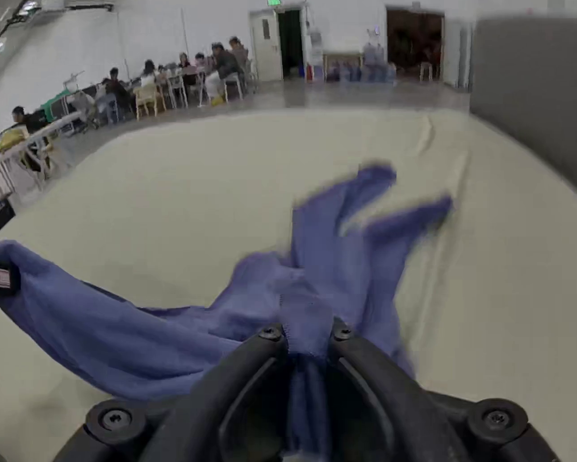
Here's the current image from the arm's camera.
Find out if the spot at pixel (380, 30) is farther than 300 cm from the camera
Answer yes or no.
Yes
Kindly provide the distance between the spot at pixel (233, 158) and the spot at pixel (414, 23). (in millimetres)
Best guess: 7376 mm.
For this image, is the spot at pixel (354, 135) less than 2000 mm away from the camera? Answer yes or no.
Yes
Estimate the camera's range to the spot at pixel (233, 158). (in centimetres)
Close to 68.3 cm.
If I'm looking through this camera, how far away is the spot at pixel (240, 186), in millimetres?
Somewhere near 550 mm.
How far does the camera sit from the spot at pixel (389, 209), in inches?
It's 16.6 in away.
